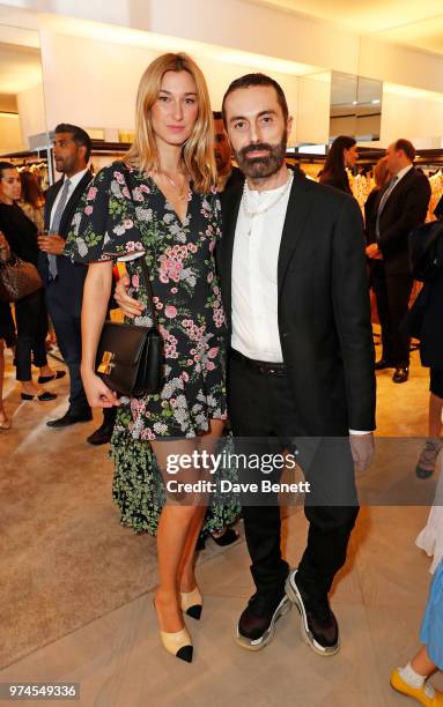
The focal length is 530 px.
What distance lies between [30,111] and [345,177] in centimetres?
280

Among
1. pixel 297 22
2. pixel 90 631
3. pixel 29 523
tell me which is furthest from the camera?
pixel 297 22

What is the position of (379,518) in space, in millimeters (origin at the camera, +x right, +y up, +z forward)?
(765, -796, 2555)

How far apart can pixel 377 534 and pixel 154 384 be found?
1.50m

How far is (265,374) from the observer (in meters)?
1.60

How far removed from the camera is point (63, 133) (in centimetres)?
327

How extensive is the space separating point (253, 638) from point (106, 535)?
941mm

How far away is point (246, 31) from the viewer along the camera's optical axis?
5328mm

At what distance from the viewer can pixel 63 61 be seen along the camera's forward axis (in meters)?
4.70

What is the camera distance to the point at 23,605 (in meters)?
2.02

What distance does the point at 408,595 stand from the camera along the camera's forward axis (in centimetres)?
204

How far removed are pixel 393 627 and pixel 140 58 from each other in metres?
5.16

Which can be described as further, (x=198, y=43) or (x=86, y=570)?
(x=198, y=43)

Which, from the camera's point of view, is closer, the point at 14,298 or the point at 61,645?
the point at 61,645

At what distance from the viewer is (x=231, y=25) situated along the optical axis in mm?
5211

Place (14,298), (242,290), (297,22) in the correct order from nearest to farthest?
(242,290), (14,298), (297,22)

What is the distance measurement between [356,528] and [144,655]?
1.14m

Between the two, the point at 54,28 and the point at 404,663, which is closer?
the point at 404,663

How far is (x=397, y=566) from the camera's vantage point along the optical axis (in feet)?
7.23

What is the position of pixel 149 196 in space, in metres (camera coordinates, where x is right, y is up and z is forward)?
(-0.21, 0.45, 1.51)

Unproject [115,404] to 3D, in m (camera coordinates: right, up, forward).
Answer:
(-0.33, -0.16, 1.65)

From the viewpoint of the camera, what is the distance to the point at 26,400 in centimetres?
423

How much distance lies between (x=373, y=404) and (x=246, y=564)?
1.09 m
